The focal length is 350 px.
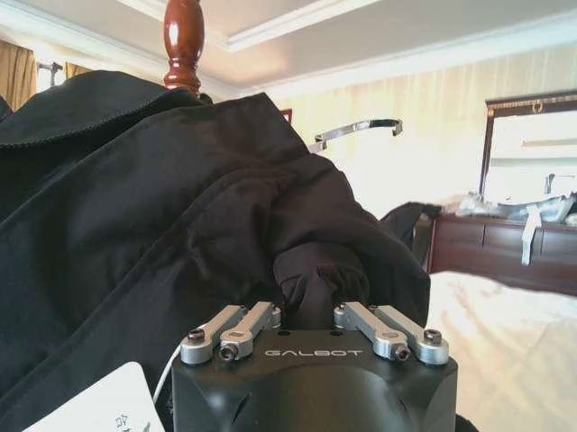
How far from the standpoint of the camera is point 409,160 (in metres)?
3.584

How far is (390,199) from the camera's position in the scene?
3.707 metres

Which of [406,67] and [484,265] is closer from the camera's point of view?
[484,265]

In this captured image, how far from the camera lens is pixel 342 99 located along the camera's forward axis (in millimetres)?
4176

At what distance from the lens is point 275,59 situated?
160.89 inches

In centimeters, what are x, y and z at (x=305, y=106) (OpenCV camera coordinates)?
(26.4, -145.6, 456.4)

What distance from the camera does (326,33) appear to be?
334.9 centimetres

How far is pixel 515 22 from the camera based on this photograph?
287.6 cm

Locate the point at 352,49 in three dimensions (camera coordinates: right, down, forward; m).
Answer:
(0.702, -1.754, 3.614)

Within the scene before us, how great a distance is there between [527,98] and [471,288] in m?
2.440

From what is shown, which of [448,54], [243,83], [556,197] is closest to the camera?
[556,197]

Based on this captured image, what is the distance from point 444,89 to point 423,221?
1446 millimetres

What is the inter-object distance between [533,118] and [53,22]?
465.8 cm

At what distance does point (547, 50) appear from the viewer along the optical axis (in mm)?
2826

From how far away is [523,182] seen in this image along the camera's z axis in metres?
2.872

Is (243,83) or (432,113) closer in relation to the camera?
(432,113)

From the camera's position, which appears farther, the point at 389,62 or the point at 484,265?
the point at 389,62

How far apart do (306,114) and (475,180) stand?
224.1 centimetres

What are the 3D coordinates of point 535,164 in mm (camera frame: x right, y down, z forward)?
(2022, -442, 2822)

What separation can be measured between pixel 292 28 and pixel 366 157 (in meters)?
1.525

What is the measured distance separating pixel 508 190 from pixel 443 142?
2.427ft

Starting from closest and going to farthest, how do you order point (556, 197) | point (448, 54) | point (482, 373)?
point (482, 373) < point (556, 197) < point (448, 54)

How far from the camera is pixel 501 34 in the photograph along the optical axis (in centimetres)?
302.2
